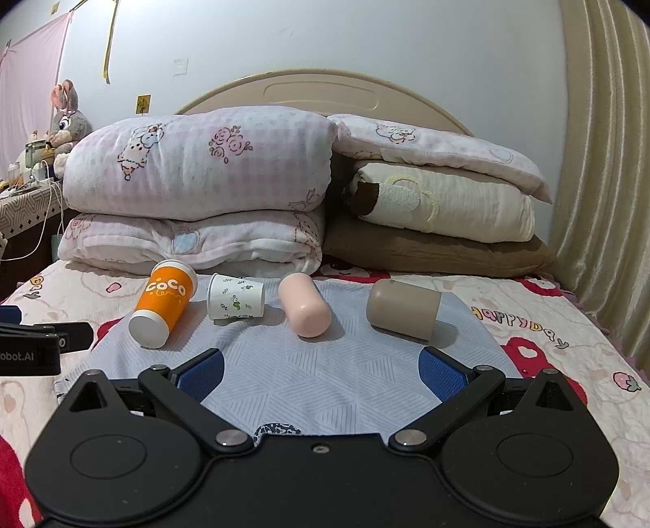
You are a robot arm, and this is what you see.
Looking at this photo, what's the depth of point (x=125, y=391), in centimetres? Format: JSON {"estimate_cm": 7.3}
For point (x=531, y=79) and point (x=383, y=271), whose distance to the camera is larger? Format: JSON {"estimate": "point (x=531, y=79)"}
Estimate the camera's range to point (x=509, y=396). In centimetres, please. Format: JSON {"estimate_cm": 7.5}
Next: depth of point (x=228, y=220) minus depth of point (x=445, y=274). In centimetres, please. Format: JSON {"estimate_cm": -13.3}
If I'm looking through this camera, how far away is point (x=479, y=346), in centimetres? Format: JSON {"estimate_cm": 43.3}
